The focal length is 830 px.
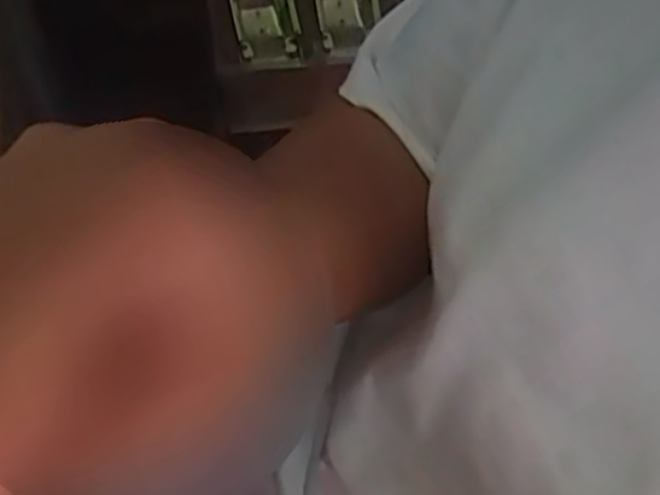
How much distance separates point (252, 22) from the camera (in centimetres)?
70.1

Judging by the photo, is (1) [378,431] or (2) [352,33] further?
(2) [352,33]

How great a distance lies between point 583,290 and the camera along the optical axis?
230mm

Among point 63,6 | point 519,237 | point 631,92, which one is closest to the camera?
point 631,92

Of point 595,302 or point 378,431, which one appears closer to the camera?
point 595,302

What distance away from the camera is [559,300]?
235mm

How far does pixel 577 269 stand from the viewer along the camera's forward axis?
230 millimetres

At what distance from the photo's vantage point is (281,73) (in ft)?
2.101

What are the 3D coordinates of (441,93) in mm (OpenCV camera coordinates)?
(42, -58, 314)

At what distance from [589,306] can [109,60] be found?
3.069ft

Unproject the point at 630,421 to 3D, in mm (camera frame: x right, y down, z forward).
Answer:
(79, 46, 225)

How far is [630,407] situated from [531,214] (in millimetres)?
58

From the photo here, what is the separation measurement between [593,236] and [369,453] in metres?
0.125

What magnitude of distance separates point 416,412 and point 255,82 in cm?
40.8

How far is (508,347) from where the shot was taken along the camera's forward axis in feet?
0.812

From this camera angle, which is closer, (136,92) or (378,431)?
(378,431)

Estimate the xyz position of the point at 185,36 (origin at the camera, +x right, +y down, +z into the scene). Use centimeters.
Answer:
(-20.2, -29.3, 114.1)

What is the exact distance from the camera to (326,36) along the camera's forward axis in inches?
27.22

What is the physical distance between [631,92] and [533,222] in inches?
1.69

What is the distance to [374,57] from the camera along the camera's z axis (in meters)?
0.369

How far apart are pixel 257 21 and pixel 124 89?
47.3 cm

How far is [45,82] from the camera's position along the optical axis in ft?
3.268

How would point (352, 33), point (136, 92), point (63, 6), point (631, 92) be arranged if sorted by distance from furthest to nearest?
point (136, 92) > point (63, 6) > point (352, 33) > point (631, 92)
